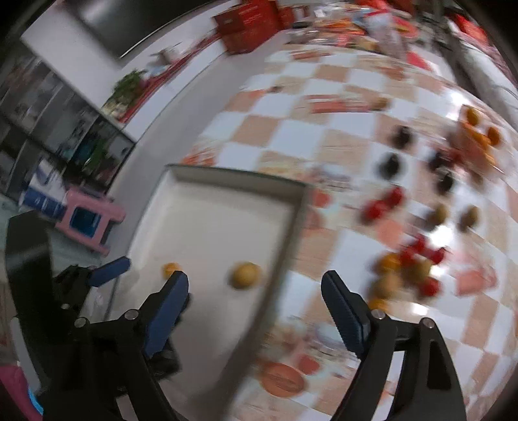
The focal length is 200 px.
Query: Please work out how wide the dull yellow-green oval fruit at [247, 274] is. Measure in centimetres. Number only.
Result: 2.9
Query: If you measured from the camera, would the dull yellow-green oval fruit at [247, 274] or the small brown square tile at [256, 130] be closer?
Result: dull yellow-green oval fruit
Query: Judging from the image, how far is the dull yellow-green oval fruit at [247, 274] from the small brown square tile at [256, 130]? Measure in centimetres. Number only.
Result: 20.8
